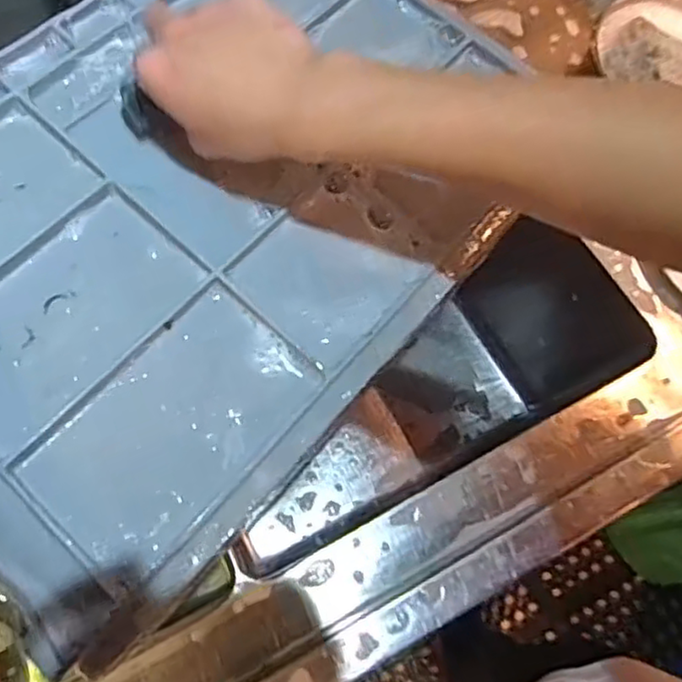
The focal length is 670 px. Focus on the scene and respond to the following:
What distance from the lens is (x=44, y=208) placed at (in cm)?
36.9

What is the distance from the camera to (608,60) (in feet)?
2.463

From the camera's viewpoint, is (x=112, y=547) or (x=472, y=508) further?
(x=472, y=508)

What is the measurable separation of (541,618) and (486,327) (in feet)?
2.238

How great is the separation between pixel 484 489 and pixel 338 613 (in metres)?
0.187

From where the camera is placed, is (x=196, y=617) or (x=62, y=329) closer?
(x=62, y=329)

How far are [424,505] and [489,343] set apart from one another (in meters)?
0.495

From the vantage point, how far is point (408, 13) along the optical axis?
18.41 inches

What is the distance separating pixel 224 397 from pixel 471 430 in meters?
0.790

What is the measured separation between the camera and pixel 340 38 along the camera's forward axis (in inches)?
18.00

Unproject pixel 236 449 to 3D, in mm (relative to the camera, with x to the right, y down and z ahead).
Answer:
(-55, 56, 350)

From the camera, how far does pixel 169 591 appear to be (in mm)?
322

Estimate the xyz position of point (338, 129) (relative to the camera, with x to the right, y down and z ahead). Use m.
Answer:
(-0.002, -0.098, 0.304)

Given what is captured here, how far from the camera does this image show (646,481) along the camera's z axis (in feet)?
2.191

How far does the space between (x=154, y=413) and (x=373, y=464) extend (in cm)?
73.2

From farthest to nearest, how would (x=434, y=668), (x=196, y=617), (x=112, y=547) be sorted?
(x=434, y=668), (x=196, y=617), (x=112, y=547)

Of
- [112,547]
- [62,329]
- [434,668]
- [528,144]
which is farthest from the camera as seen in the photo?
[434,668]

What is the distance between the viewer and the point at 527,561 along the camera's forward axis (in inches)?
24.89

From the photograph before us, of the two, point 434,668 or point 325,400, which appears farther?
point 434,668

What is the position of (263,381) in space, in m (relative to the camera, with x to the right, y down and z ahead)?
(-0.043, 0.022, 0.362)

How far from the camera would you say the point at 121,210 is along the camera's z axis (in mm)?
376

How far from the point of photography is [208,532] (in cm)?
33.3

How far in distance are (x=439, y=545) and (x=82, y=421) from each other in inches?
17.18
